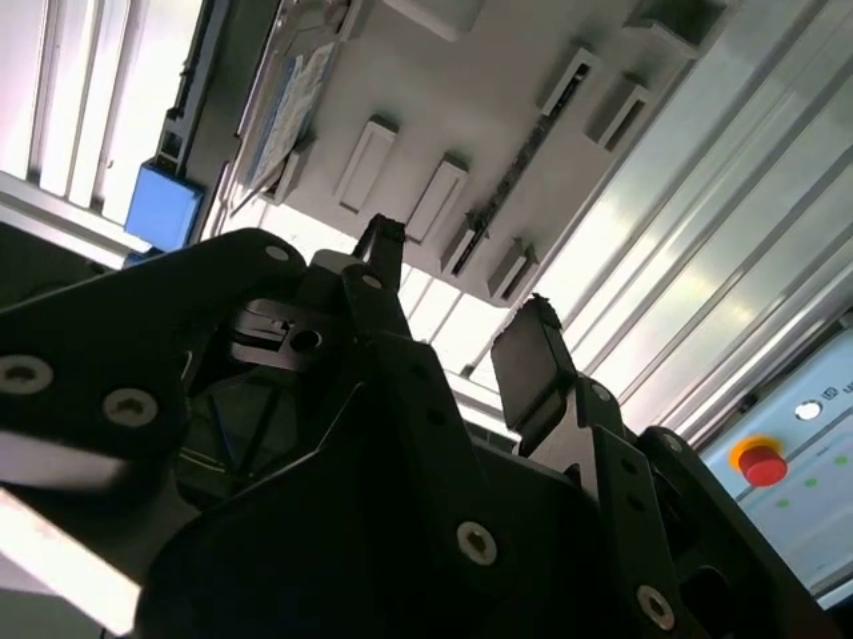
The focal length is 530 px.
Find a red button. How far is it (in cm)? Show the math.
Position in the image: (763, 466)
Endpoints: (748, 480), (776, 452)
Span in pixels = √((776 − 748)² + (480 − 452)²) = 40 px
Real span ≈ 2.8 cm
Distance = focal length × real span / span in pixels = 530 × 2.8 / 40 = 37.1 cm
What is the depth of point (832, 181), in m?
0.32
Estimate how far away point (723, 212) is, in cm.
33.3
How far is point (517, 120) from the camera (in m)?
0.30
